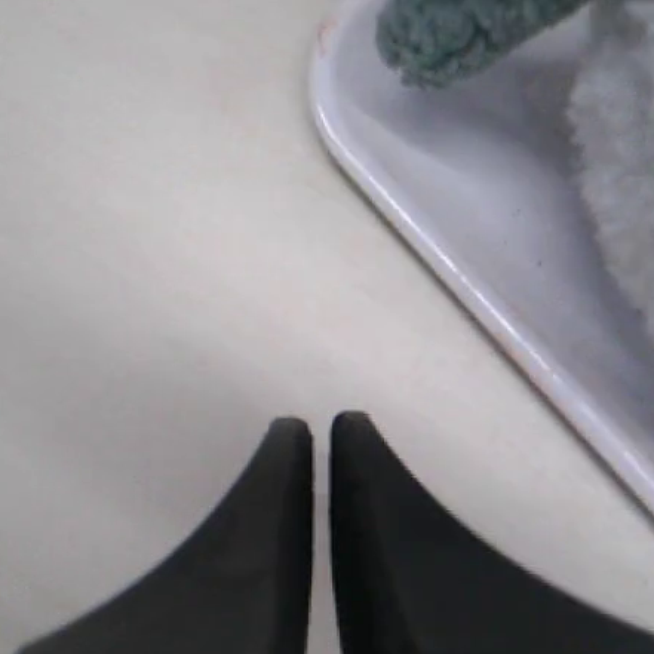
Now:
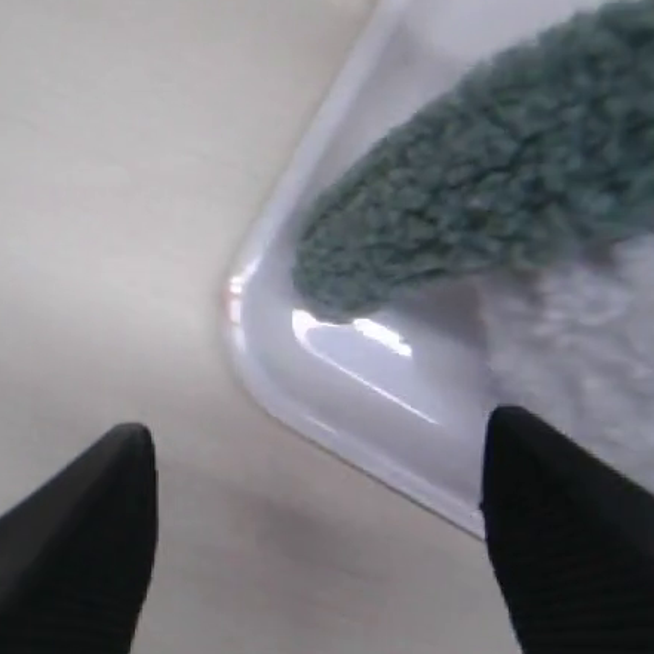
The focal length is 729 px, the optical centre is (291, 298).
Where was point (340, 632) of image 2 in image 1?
hidden
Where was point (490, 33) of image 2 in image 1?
out of view
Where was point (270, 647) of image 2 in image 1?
hidden
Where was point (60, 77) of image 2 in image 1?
out of view
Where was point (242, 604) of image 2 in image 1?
hidden
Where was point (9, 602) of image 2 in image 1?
on the gripper
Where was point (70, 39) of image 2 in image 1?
out of view
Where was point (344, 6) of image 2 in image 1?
out of view
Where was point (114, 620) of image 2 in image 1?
on the gripper
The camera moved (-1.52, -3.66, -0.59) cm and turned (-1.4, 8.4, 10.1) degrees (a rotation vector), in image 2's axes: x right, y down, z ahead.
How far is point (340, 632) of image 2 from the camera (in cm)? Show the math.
In image 1: hidden, so can't triangulate
Depth ≈ 19.4 cm
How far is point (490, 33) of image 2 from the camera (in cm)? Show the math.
In image 1: out of view, so can't triangulate
Depth ≈ 21.7 cm
